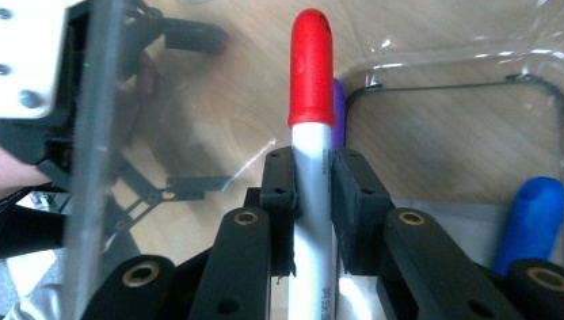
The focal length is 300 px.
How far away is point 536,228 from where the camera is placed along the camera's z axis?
0.121m

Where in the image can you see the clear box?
(471, 58)

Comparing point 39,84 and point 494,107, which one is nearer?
point 39,84

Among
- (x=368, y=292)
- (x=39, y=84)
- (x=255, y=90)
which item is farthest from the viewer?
(x=255, y=90)

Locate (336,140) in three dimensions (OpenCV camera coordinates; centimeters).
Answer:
(2.9, -1.0, 15.6)

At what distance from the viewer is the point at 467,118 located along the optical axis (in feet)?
0.486

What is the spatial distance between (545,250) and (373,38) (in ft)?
0.429

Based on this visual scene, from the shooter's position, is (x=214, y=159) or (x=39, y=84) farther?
(x=214, y=159)

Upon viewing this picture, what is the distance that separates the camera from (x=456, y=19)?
0.153 meters

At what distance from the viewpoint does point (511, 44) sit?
143 millimetres

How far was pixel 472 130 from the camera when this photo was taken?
0.147 metres

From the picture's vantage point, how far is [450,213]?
0.485 ft

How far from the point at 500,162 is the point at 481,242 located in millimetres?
40

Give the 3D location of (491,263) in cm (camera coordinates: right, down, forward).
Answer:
(10.0, 5.0, 13.9)

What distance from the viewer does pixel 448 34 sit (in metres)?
0.154

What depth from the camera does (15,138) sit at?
0.142m

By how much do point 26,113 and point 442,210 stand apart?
7.29 inches
